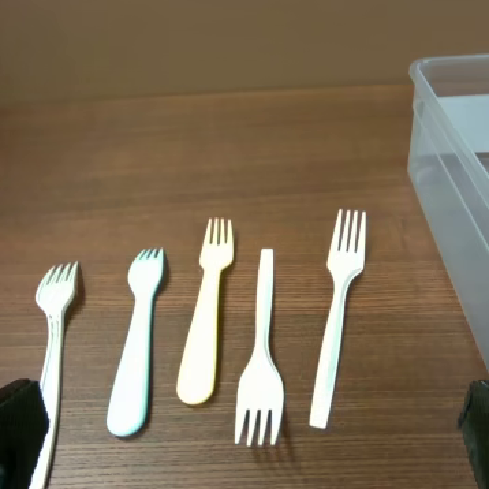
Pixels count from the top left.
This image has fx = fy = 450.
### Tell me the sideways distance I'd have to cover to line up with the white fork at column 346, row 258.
Around 6.8 centimeters to the right.

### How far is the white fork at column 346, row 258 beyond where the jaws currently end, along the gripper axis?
22.6 centimeters or so.

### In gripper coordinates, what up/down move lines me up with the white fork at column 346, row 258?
It's 8.6 centimeters down.

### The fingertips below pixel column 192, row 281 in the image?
Yes.

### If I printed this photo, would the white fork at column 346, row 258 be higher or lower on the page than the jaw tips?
The white fork at column 346, row 258 is higher in the photo.

